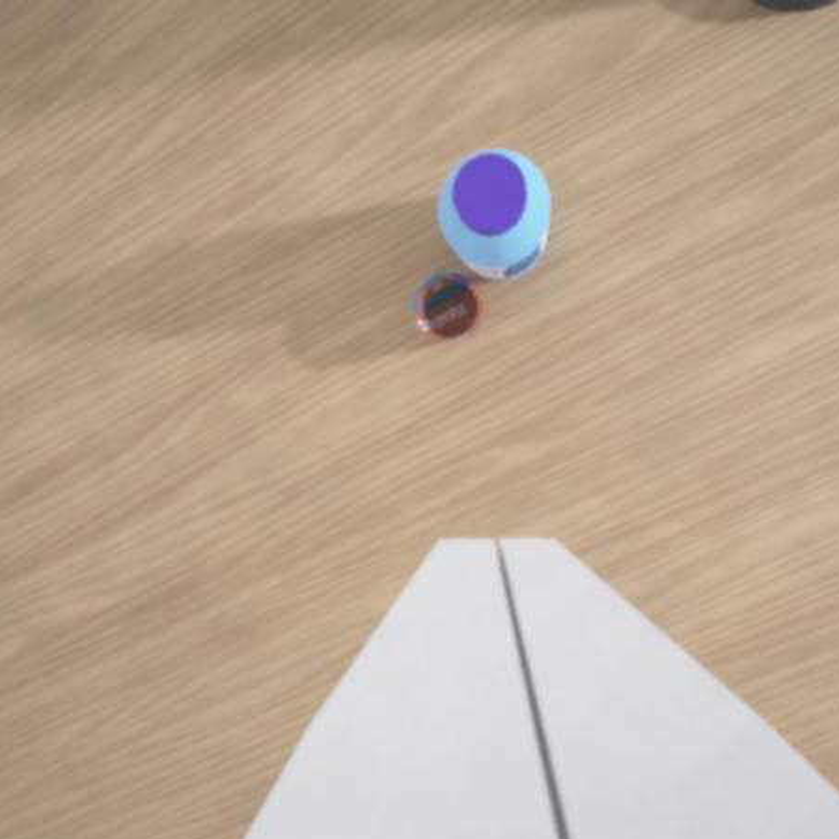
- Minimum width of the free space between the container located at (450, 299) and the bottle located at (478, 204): 0.5 centimeters
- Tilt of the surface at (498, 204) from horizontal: 0 degrees
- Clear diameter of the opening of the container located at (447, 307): 3.1 centimeters
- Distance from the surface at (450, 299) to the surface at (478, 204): 10.4 centimeters
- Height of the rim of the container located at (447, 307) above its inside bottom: 2.7 centimeters
